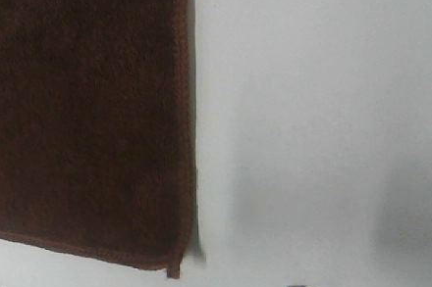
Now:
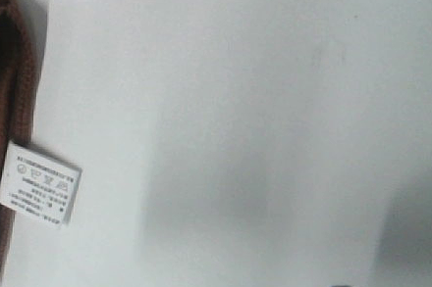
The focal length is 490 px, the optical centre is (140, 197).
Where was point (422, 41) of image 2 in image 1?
out of view
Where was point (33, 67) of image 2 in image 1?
out of view
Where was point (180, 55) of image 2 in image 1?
out of view
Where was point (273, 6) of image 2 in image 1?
out of view
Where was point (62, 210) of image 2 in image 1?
out of view
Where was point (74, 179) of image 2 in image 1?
out of view
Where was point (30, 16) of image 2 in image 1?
out of view
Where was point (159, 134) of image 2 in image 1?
out of view
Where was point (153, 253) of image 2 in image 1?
out of view
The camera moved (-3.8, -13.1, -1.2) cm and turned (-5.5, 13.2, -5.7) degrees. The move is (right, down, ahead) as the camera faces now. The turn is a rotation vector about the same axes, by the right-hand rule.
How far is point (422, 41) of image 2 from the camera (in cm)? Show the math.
In image 1: out of view, so can't triangulate
Depth by eye ≈ 12.9 cm
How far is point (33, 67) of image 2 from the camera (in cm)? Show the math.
In image 1: out of view, so can't triangulate
Depth by eye ≈ 17.9 cm
